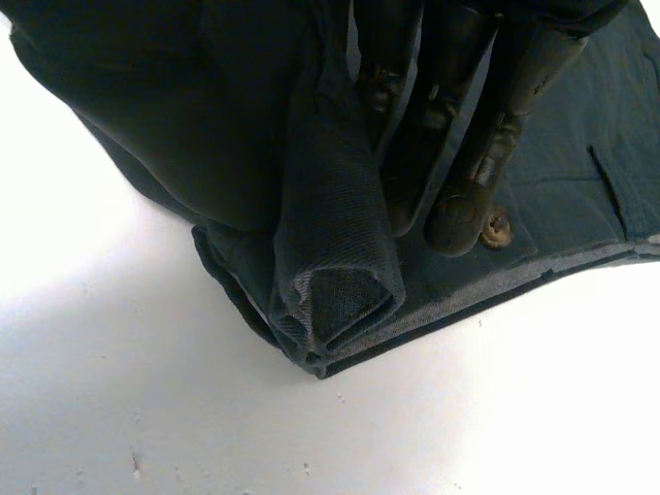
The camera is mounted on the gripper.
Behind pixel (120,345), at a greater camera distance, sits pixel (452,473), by 2.2 cm.
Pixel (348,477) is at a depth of 11.8 cm.
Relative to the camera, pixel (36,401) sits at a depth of 9.9 cm.
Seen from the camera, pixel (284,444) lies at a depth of 11.5 cm.
